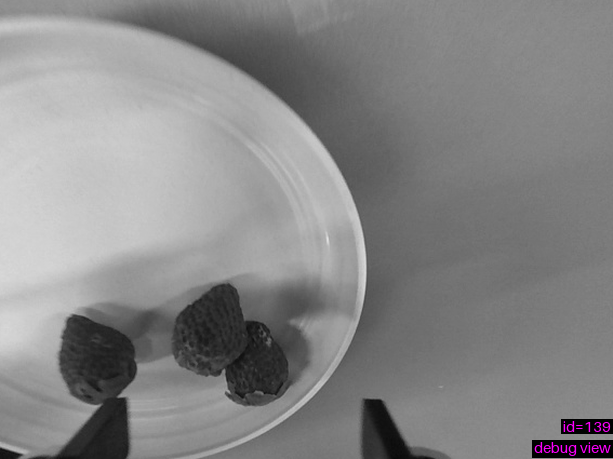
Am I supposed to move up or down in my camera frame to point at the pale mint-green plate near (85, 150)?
up
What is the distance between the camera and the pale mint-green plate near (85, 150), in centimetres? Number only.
15.3
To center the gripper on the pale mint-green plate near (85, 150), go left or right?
left
